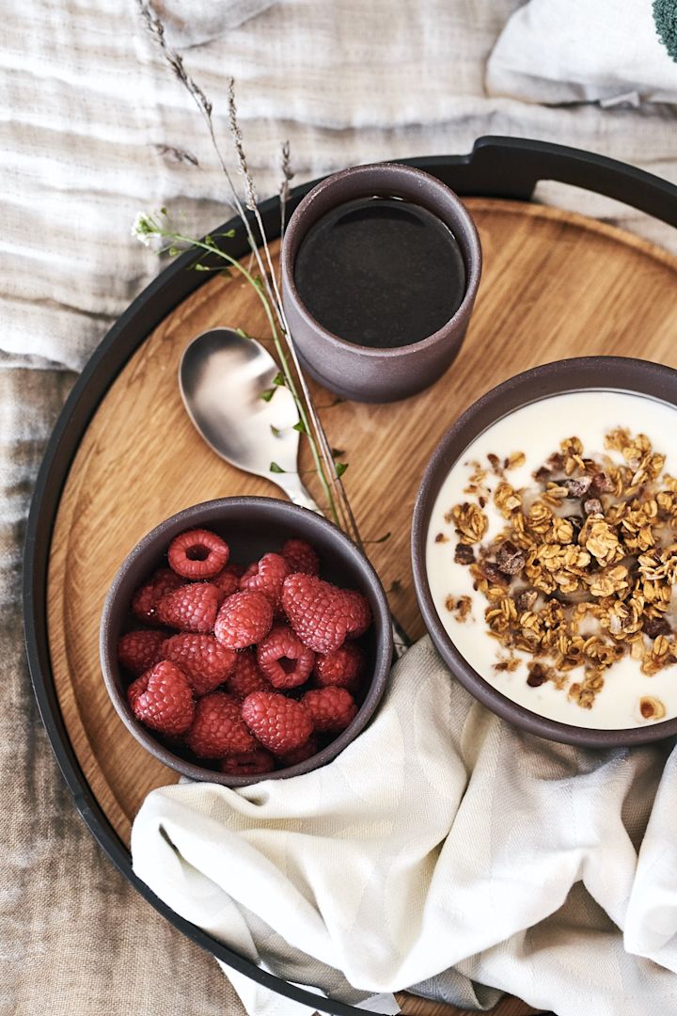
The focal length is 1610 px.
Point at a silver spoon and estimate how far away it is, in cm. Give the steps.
Pixel: (245, 414)
Edge pixels: (196, 338), (401, 655)
Size in the image = sqrt((401 - 196)^2 + (655 - 338)^2) = 378 px
Actual size ≈ 13.5 cm
Depth = focal length * actual size / size in the image = 1610 * 13.5 / 378 = 57.5 cm
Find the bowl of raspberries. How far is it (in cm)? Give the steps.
Pixel: (244, 642)
Edge pixels: (102, 672), (388, 611)
Size in the image = sqrt((388 - 102)^2 + (672 - 611)^2) = 292 px
Actual size ≈ 9.6 cm
Depth = focal length * actual size / size in the image = 1610 * 9.6 / 292 = 52.9 cm
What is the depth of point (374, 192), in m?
0.554
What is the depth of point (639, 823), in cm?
53.6
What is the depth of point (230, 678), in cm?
53.3
